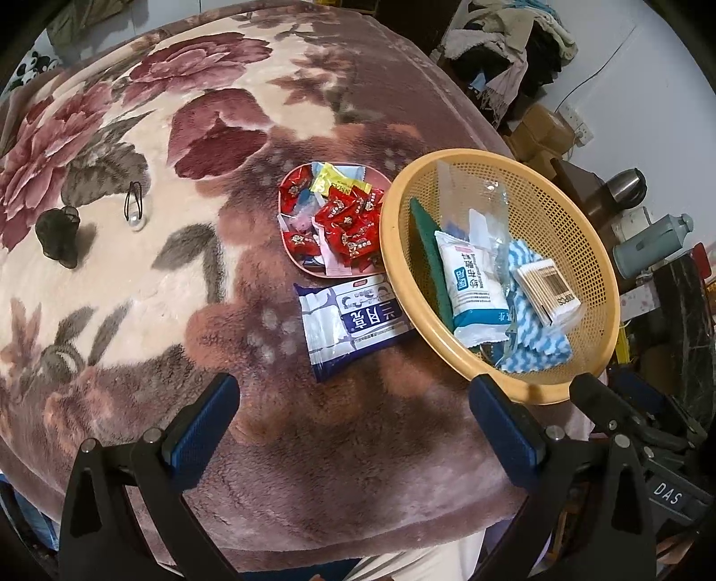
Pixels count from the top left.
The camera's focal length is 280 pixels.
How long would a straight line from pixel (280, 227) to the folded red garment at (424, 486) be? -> This image doesn't seem to have a folded red garment in it.
